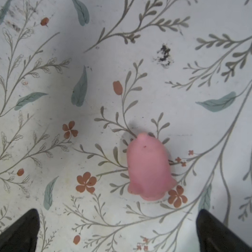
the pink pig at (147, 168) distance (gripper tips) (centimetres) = 3.4
